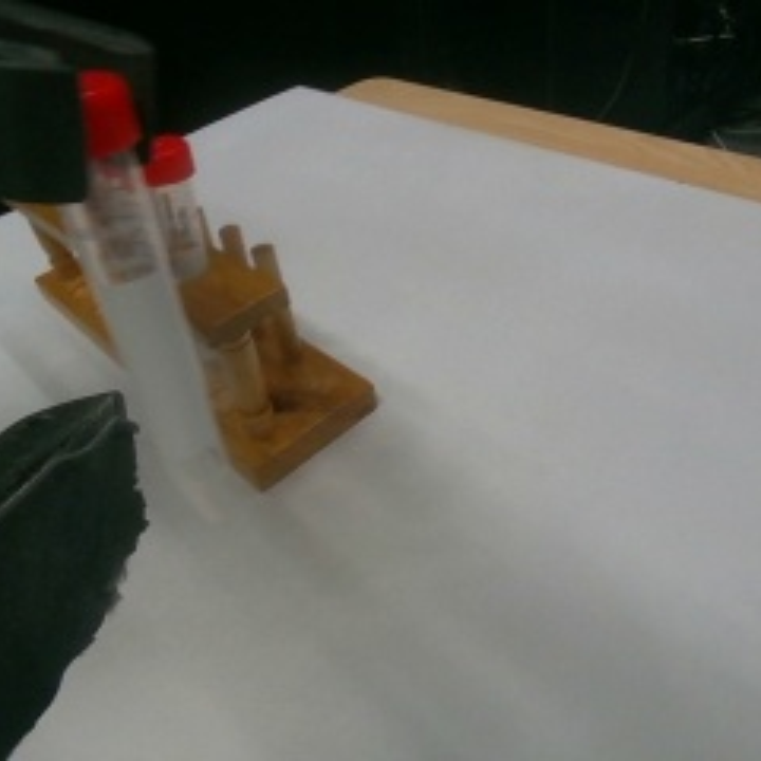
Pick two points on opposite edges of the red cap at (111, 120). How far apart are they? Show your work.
Real size: about 1.5 cm
Opposite edges: (105, 71), (115, 150)
Apparent size = sqrt((115 - 105)^2 + (150 - 71)^2) = 80 px
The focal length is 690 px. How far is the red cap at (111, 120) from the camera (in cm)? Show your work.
Distance from the camera = focal length * real size / apparent size = 690 * 1.5 / 80 = 12.9 cm
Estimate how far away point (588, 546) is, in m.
0.248
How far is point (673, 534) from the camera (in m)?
0.247
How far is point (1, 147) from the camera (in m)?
0.111
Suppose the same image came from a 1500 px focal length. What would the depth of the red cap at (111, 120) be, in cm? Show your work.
Distance from the camera = focal length * real size / apparent size = 1500 * 1.5 / 80 = 28.1 cm
